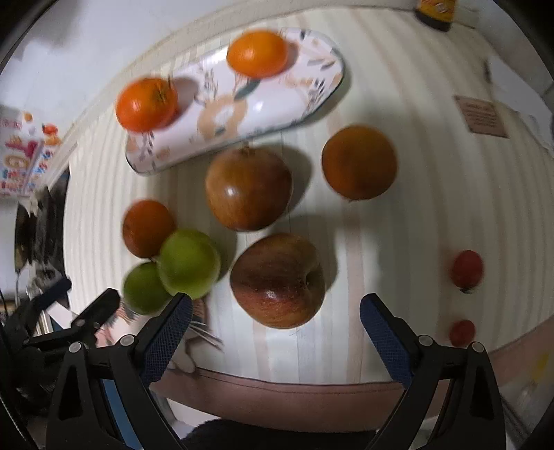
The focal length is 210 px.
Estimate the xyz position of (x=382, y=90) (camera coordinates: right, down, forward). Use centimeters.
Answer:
(10.5, -14.3, 15.5)

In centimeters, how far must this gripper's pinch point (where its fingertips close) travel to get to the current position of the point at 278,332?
6.9

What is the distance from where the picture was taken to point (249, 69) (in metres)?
0.159

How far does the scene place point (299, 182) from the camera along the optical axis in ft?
0.582

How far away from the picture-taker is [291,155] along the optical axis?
0.180 meters

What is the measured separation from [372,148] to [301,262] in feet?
0.274

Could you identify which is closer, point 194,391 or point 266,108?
point 266,108

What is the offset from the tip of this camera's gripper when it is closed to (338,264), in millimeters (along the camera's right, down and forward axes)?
(49, -13, 36)

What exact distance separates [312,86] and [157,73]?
0.299 meters

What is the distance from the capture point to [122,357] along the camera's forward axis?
2.06 inches

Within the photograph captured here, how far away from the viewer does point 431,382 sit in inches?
1.63

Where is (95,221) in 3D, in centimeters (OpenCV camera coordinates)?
(-31.6, -2.6, 27.6)

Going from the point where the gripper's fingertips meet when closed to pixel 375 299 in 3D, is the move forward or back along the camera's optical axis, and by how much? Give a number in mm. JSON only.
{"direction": "back", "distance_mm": 34}

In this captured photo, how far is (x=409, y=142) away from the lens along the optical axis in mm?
149

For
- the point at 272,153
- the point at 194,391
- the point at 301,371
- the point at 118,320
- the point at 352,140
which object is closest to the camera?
the point at 352,140

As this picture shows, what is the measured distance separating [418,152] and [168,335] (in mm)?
219

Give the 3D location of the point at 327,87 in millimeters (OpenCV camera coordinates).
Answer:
(45, -132, 153)

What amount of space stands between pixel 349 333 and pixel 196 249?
0.141 metres

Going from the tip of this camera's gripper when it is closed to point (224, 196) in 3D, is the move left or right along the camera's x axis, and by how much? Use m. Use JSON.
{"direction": "left", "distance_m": 0.034}

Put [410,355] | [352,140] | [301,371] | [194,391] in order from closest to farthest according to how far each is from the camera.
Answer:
1. [410,355]
2. [352,140]
3. [301,371]
4. [194,391]

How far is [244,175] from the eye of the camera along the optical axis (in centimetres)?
13.0

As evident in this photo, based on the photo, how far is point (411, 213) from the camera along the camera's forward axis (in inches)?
5.85

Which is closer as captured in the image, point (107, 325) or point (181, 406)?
point (181, 406)

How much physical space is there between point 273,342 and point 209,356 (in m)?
0.079

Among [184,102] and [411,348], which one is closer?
[411,348]

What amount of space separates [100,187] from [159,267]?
262 mm

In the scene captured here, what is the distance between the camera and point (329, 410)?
0.515ft
